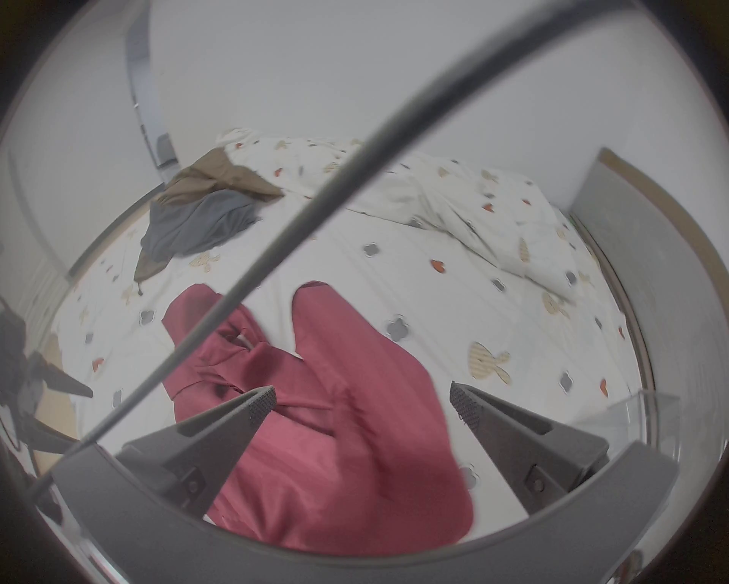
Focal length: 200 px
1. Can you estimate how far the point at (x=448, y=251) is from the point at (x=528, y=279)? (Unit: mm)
approximately 210 mm
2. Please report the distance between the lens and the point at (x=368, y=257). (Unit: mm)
approximately 402 mm
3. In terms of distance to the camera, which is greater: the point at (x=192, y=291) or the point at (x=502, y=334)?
the point at (x=502, y=334)
